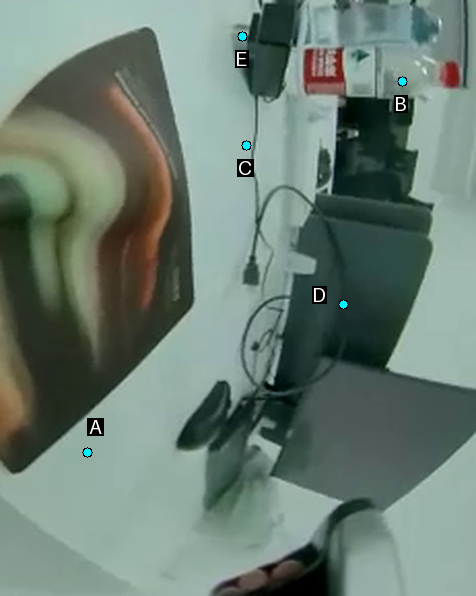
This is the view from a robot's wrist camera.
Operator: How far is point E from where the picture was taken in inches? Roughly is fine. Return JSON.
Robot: {"result_in": 9}
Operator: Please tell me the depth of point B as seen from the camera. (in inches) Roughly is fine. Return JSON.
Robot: {"result_in": 12}
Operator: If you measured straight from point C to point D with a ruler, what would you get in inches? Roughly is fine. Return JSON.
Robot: {"result_in": 18}
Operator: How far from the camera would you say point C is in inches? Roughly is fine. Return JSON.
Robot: {"result_in": 12}
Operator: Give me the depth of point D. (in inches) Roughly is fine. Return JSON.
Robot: {"result_in": 26}
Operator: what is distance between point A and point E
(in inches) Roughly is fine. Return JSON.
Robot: {"result_in": 16}
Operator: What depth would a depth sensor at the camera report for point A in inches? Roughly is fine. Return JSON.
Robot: {"result_in": 9}
